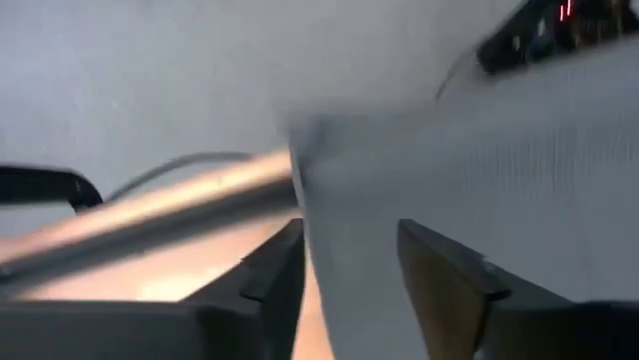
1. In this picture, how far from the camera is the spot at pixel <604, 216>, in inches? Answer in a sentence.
In this image, the depth of the spot at pixel <604, 216> is roughly 7.0in.
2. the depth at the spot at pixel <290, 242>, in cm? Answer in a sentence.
From where the picture was taken, the spot at pixel <290, 242> is about 8.4cm away.
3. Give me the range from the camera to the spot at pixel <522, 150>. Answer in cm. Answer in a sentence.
From where the picture was taken, the spot at pixel <522, 150> is about 17.2cm away.
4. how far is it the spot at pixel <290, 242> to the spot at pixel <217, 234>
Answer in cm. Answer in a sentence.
Taking depth into account, the spot at pixel <290, 242> and the spot at pixel <217, 234> are 12.7cm apart.
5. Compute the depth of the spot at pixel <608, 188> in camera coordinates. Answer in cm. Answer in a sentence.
In this image, the depth of the spot at pixel <608, 188> is roughly 17.6cm.
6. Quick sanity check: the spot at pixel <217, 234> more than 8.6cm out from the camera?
yes
